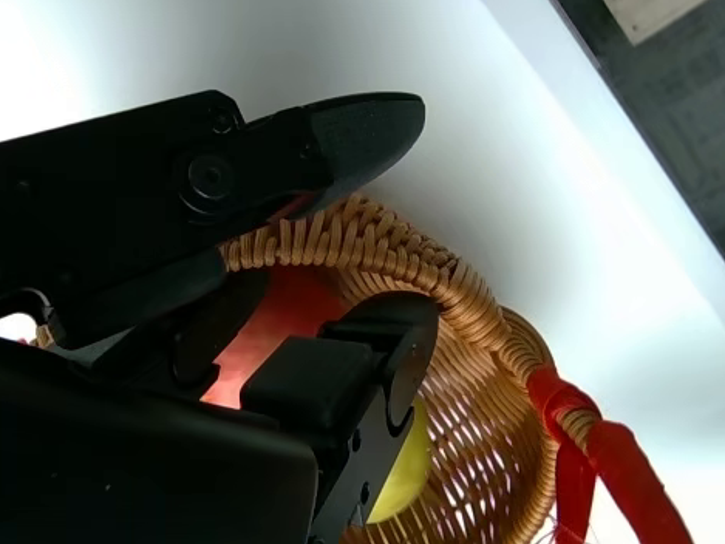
Range to the point at 557,87? Roughly is fine. -> I'd say 22 cm.
Estimate the camera's range to the point at 251,540. Roughly is fine. -> The camera is 8 cm from the point at 251,540.
For my depth test, please say which of the point at 16,84 and the point at 697,153 is the farther object. -> The point at 697,153 is farther.
How much greater is the camera distance to the point at 385,61 than to the point at 214,192? Roughly is fine. -> Approximately 13 cm.
What distance separates the point at 501,167 from the camera? Roughly is fine. -> Close to 24 cm.
